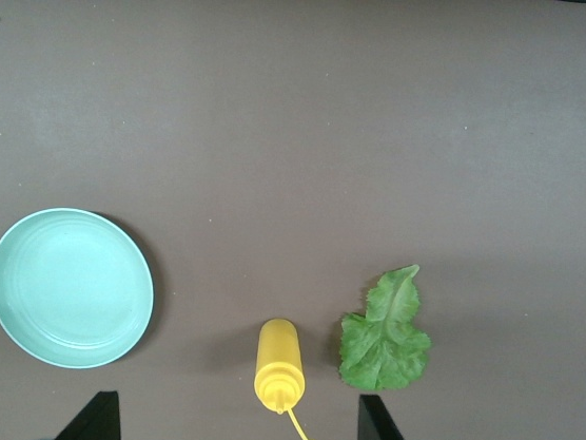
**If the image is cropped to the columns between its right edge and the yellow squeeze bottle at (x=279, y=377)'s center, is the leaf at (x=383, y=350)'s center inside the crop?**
yes

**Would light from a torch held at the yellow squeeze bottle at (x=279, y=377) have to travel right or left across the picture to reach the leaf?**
right

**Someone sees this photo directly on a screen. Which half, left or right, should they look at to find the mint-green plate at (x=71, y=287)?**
left

